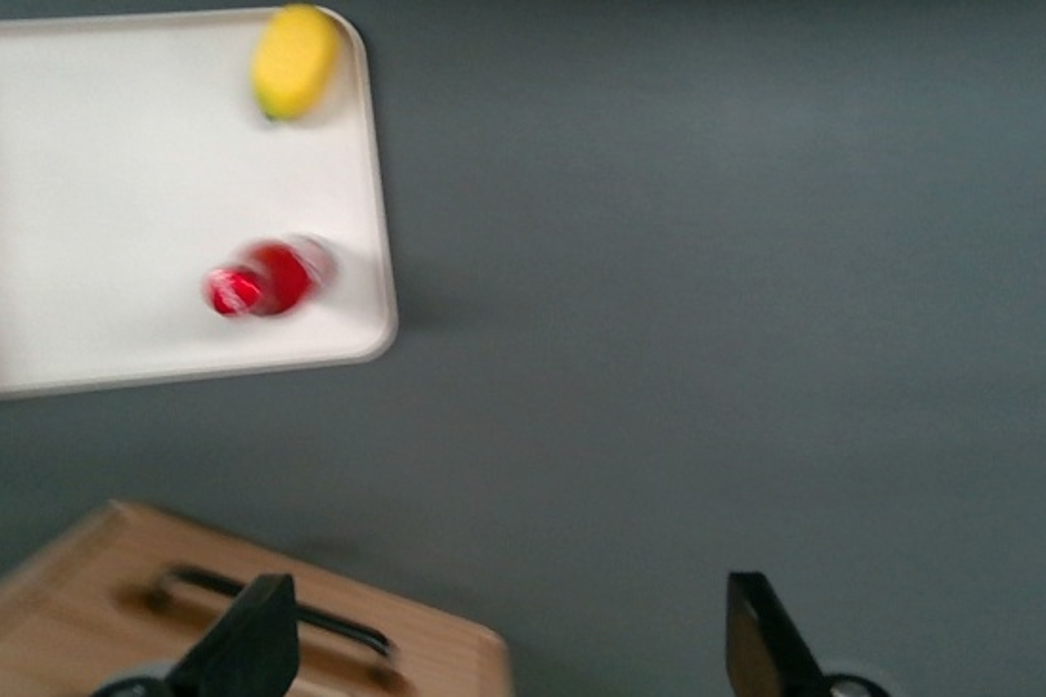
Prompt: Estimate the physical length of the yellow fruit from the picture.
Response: ~8.3 cm.

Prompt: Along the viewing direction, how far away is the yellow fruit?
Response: ~49.9 cm.

